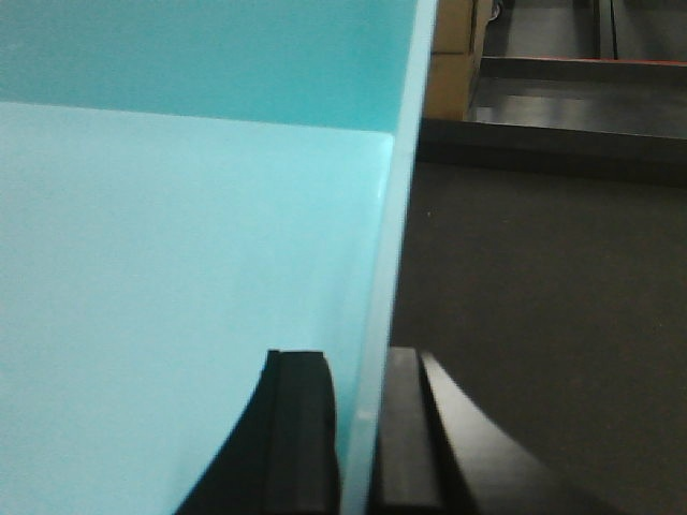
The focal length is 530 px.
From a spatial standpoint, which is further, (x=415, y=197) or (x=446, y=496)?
(x=415, y=197)

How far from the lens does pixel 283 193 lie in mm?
227

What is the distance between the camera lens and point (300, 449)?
8.1 centimetres

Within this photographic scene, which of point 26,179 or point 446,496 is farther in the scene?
point 26,179

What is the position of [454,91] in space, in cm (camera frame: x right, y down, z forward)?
(16.9, -22.5, 79.5)

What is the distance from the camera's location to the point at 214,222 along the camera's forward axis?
221 millimetres

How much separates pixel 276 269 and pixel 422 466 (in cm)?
13.9

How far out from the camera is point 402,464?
0.272 feet

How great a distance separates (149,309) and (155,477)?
63 millimetres

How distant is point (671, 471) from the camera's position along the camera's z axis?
18.84 inches

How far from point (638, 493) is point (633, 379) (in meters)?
0.122

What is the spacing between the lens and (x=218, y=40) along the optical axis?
0.743 feet

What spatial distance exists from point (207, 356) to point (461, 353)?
444mm

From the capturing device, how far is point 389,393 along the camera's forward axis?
0.321 feet

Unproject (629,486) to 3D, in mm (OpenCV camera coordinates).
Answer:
(254, 215, 472)

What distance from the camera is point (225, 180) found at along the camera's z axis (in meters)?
0.228

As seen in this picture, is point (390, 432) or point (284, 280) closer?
point (390, 432)
